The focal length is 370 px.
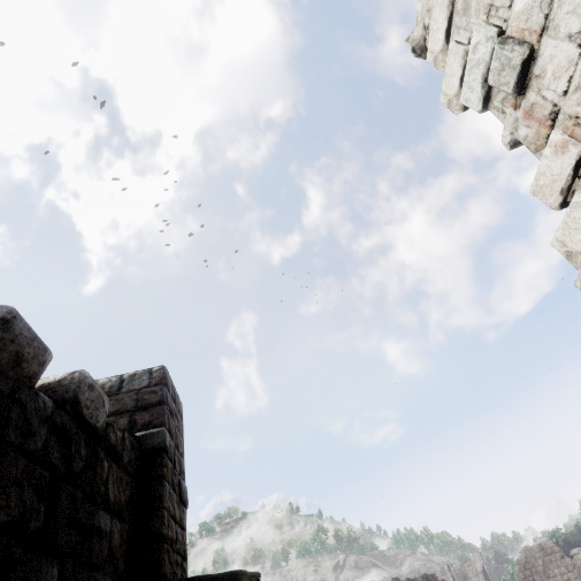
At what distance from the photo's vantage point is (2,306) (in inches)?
90.5

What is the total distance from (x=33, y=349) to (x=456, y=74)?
4.78m

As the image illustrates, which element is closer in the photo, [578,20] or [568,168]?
[578,20]

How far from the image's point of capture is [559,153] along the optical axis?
124 inches

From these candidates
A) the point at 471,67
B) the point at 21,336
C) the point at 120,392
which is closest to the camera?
the point at 21,336

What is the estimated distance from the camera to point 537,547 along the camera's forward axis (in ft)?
60.9

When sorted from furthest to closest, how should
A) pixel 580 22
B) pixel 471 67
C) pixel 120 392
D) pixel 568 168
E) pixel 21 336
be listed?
pixel 120 392 → pixel 471 67 → pixel 568 168 → pixel 580 22 → pixel 21 336

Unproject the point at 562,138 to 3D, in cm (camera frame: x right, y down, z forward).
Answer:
(216, -121, 311)

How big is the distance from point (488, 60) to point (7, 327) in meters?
4.56

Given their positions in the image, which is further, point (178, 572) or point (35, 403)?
point (178, 572)

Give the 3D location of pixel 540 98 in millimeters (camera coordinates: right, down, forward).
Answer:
(2067, -1601, 3242)

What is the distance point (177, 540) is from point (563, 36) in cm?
636

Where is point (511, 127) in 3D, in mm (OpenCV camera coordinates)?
(2040, -1520, 3601)

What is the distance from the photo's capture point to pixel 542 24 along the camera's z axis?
3029 millimetres

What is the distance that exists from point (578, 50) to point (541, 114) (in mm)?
522

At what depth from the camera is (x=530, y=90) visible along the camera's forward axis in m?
3.31

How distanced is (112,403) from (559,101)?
5.96 metres

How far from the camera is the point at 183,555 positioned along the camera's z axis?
4.69 m

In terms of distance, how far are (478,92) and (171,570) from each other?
6.09 m

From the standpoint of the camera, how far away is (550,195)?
3356 millimetres

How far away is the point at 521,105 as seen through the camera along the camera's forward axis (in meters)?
3.45

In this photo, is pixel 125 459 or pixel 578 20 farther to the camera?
pixel 125 459

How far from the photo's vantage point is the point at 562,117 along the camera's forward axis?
3.10 meters
